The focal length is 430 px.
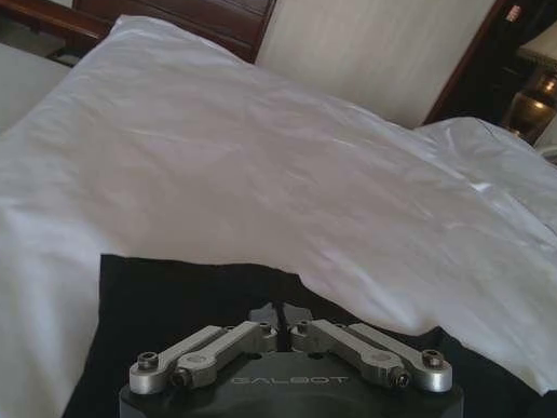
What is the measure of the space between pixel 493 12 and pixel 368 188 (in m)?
3.15

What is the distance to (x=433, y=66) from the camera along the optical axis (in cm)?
343.4

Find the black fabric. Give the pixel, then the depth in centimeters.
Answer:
(164, 299), 31.9 centimeters

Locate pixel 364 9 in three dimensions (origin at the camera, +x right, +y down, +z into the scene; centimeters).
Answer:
(62.1, -145.2, 316.1)

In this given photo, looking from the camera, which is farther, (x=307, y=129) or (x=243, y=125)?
(x=307, y=129)

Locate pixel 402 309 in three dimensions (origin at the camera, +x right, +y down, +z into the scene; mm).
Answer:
(135, 110, 474)

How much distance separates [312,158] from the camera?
2.542 ft

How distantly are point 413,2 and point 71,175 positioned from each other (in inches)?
131.33

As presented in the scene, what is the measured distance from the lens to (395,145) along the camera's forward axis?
117.1 cm

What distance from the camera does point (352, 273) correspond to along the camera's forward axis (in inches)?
19.29

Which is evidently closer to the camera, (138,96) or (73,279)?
(73,279)

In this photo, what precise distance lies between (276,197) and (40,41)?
2.85 metres

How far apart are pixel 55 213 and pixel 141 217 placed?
0.258 feet

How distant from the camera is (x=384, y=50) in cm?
332.6

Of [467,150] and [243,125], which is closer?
[243,125]

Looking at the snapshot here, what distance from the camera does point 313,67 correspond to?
3.32m

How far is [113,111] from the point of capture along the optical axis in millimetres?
638

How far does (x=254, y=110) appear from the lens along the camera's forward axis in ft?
2.86
